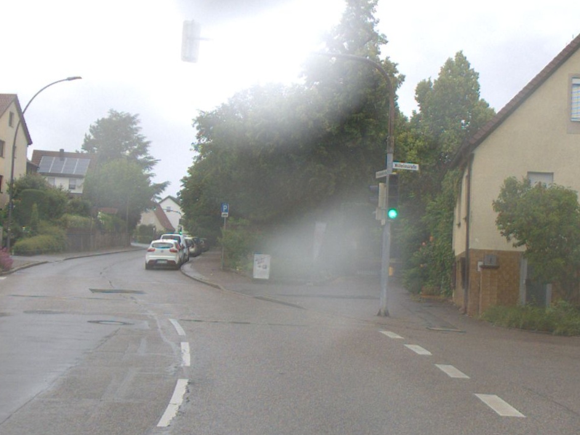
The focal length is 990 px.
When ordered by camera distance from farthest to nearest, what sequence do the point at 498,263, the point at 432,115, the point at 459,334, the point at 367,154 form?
the point at 432,115 → the point at 367,154 → the point at 498,263 → the point at 459,334

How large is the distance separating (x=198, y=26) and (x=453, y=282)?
12088 mm

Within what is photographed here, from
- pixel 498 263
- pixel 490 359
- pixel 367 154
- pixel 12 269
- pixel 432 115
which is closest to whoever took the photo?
pixel 490 359

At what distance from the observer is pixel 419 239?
43.7 meters

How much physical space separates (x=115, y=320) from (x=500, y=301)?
1171 cm

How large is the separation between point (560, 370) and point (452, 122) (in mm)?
46424

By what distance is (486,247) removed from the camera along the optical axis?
26.7 m

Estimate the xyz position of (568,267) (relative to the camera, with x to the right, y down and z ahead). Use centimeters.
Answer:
(658, 111, 2336)

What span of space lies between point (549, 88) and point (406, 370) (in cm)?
1563

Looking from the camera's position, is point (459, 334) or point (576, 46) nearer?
point (459, 334)

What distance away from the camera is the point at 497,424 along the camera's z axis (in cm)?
921

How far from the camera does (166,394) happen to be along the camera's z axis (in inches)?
402

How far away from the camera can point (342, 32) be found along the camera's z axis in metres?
44.9

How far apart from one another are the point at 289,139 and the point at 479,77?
21.2 meters

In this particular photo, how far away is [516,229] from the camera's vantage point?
24223mm

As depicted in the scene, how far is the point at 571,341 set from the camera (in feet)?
67.7

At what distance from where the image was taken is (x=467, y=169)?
1141 inches

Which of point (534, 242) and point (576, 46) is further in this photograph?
point (576, 46)

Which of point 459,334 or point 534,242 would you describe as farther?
point 534,242

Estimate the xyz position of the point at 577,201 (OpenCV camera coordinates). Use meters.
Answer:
(6.98, -0.37, 24.07)

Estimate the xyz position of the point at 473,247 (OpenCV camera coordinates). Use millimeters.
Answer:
(4954, 757, 26741)

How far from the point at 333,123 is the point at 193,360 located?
30.5 m

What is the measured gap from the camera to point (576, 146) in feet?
87.7
